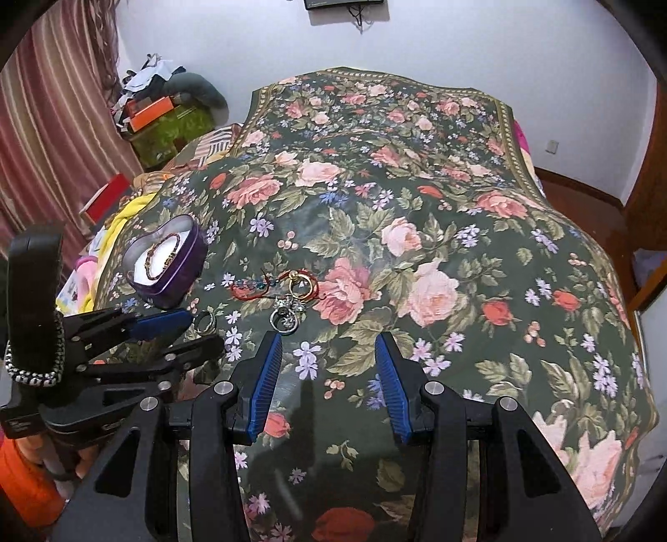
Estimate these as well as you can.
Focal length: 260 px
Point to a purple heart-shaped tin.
(189, 246)
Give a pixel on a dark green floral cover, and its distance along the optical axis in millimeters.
(417, 200), 219 millimeters
